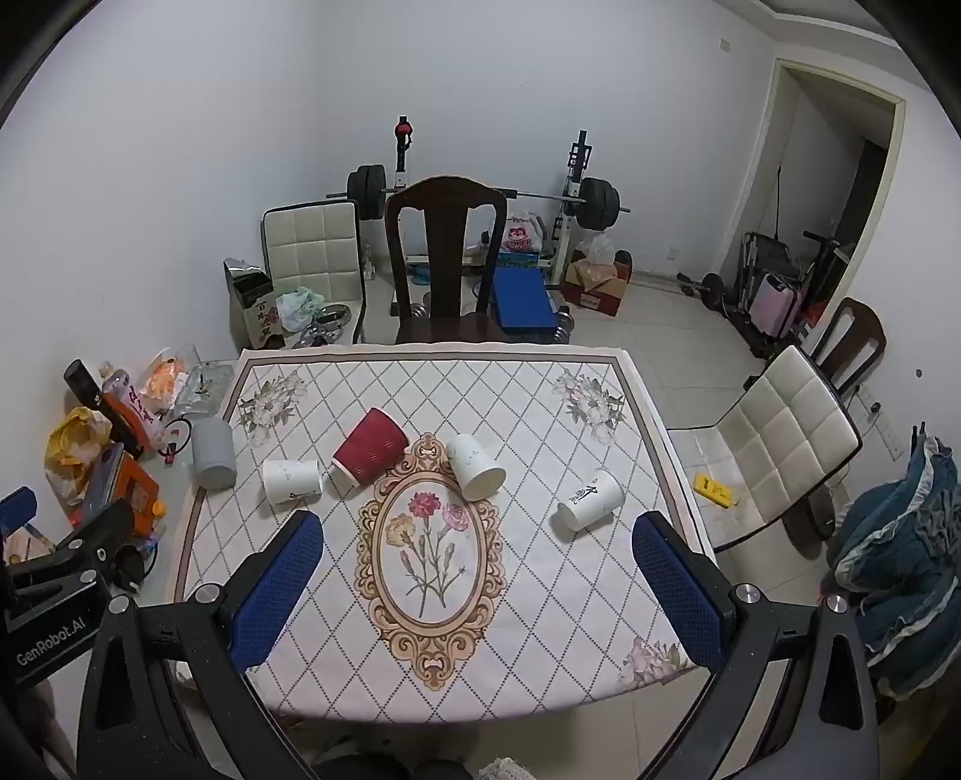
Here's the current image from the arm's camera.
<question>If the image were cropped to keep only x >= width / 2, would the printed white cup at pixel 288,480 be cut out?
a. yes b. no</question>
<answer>a</answer>
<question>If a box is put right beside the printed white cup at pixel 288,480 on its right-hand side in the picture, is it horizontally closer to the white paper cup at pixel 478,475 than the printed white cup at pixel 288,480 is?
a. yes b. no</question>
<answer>a</answer>
